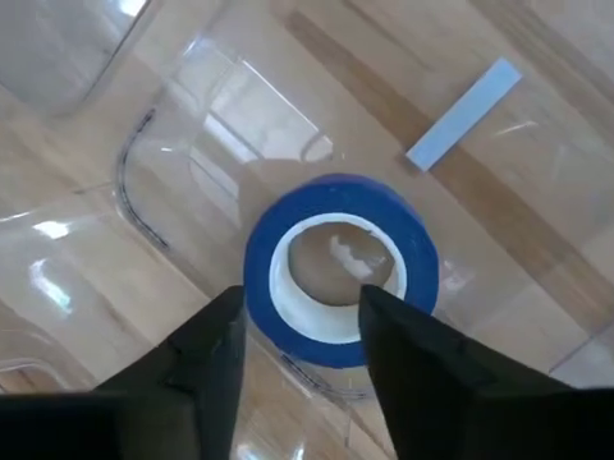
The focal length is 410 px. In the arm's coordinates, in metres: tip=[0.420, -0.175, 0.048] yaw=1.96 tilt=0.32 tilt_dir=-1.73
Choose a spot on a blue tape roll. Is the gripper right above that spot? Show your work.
Blue tape roll: at (347, 193)
Spot straight below the gripper: (331, 259)
Error right in the picture ~ 0.007 m
Error up in the picture ~ 0.026 m
Picture right, in the arm's axes = (cos(yaw), sin(yaw)) = (cos(1.96), sin(1.96)) = (-0.379, 0.925)
Picture up, in the arm's axes = (-sin(yaw), cos(yaw)) = (-0.925, -0.379)
Move = error right * picture right + error up * picture up = 0.007 * (-0.379, 0.925) + 0.026 * (-0.925, -0.379) = (-0.027, -0.003) m
New position = tip + move = (0.420, -0.175) + (-0.027, -0.003) = (0.393, -0.178) m
Distance to move = sqrt((-0.027)**2 + (-0.003)**2) = 0.027 m
Lined up (within 0.02 m)? 0.027 >= 0.02, so no
